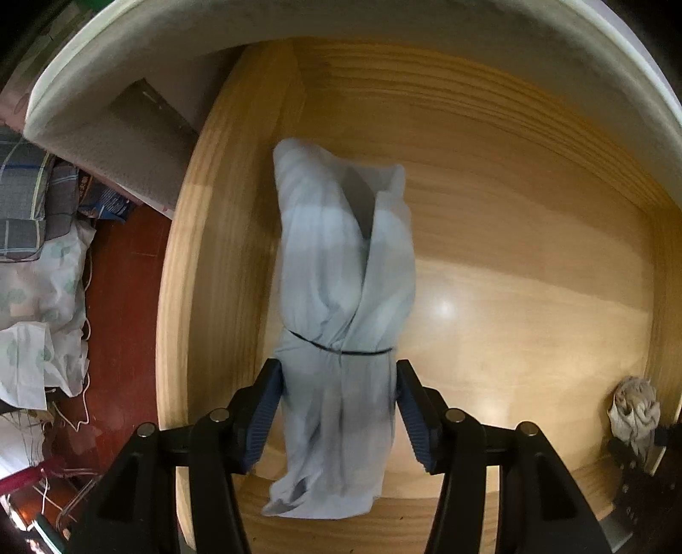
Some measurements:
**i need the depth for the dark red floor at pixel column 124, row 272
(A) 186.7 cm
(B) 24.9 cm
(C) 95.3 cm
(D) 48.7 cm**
D

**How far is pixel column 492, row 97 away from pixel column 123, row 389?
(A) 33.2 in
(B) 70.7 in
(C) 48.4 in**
A

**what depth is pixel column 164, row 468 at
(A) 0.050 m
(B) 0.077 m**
A

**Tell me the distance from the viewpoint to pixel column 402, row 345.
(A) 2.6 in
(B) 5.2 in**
B

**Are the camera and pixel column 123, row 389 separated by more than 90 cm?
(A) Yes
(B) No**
B

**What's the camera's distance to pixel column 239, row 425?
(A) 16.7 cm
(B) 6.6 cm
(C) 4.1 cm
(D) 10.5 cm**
B

